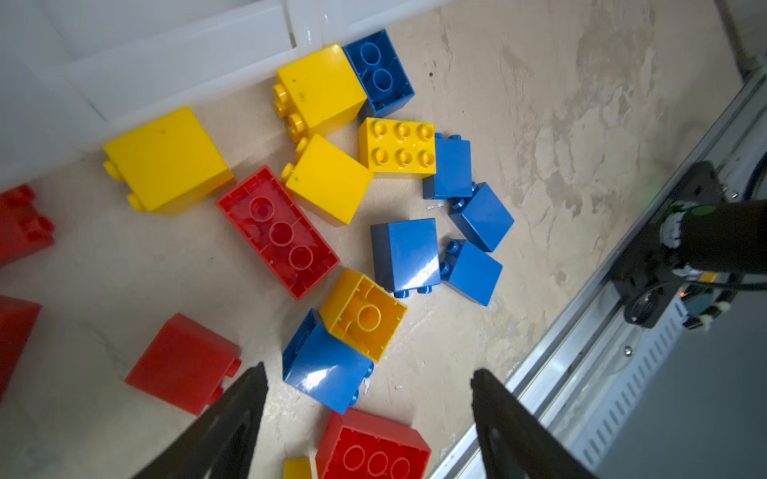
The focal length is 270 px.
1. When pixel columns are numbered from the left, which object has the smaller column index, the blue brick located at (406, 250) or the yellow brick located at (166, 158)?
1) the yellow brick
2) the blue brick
1)
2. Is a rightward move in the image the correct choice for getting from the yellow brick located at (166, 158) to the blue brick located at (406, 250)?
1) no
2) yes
2)
